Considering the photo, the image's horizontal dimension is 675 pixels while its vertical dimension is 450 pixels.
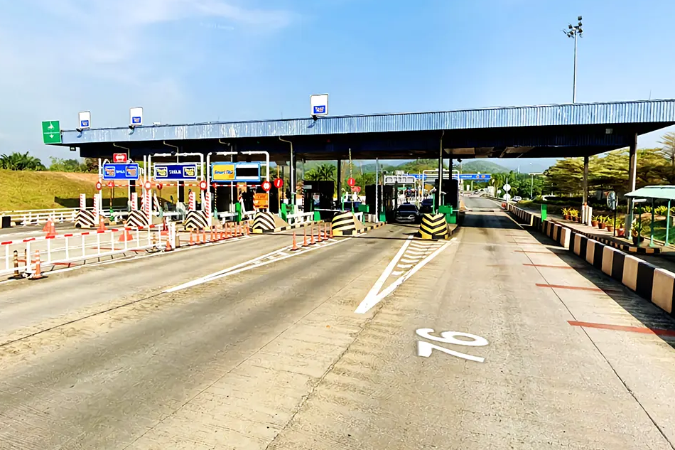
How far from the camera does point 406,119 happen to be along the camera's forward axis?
30.6 metres

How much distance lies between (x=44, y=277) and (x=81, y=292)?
262cm

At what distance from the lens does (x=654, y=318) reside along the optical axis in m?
8.68

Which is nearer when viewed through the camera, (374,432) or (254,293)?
(374,432)

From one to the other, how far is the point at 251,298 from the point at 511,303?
551 cm

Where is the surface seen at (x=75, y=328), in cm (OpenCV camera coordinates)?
(-430, 170, 753)

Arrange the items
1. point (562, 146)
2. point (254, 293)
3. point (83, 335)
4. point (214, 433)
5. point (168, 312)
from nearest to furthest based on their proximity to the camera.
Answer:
1. point (214, 433)
2. point (83, 335)
3. point (168, 312)
4. point (254, 293)
5. point (562, 146)

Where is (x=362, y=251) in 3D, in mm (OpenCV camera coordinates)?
(1027, 1069, 18520)

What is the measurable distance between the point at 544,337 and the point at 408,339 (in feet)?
7.42

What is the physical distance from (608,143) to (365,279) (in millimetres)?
24098

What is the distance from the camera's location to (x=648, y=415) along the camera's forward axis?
186 inches

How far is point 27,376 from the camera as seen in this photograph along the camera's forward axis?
561 cm

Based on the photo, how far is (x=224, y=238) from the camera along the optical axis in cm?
2307

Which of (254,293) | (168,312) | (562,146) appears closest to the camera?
(168,312)

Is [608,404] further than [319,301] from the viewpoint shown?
No

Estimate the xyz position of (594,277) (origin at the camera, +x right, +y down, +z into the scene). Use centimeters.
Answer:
(747, 153, 1317)

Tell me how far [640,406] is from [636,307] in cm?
553

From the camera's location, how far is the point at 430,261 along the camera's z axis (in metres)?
15.9

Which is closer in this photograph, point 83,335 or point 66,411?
point 66,411

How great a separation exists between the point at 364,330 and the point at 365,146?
3000cm

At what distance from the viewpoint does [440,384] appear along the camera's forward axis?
5.41 meters

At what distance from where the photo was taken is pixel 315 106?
32664mm

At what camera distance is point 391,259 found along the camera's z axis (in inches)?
632
